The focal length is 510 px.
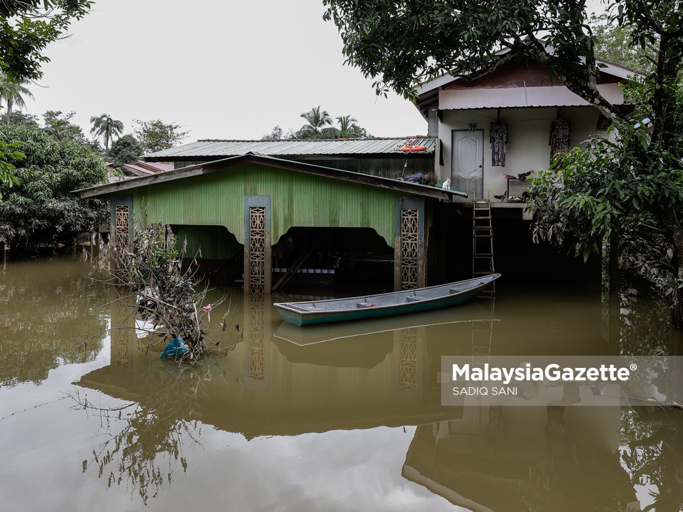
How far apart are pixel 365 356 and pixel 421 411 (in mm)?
2295

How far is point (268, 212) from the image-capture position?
42.2 feet

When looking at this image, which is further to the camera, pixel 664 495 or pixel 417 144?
pixel 417 144

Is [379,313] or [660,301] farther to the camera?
[660,301]

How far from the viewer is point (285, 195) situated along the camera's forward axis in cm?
1280

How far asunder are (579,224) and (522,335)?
8.94ft

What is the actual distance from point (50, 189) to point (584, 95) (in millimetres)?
18829

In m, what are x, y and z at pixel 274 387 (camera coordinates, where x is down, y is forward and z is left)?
(1.79, 6.90, 0.91)

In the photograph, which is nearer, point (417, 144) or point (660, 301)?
point (660, 301)

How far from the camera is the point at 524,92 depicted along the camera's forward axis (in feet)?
44.9

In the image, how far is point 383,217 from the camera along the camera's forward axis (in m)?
12.5

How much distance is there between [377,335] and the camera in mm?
9654

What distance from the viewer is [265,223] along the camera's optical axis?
12906mm

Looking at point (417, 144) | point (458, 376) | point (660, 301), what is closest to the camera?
point (458, 376)

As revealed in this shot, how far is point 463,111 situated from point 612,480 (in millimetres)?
12079

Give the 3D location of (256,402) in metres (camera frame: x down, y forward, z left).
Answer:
(1.82, 6.31, 1.06)

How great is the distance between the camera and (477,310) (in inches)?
464

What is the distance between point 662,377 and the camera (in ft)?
24.2

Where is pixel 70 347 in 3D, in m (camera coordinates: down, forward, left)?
(1.54, 8.50, 4.57)

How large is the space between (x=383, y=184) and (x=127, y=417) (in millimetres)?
7974

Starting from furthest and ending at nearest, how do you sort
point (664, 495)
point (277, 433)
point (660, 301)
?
point (660, 301) → point (277, 433) → point (664, 495)

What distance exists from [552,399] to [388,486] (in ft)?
10.2

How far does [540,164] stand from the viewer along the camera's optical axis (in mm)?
14860
